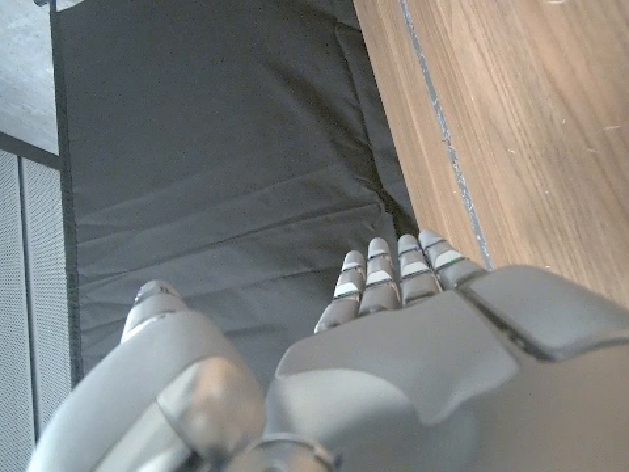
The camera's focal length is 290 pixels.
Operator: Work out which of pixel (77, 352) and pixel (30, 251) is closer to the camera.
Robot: pixel (77, 352)
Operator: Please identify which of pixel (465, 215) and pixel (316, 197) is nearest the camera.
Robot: pixel (465, 215)
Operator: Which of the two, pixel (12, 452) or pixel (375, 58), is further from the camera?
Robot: pixel (12, 452)
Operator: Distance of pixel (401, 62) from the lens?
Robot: 43.7 centimetres
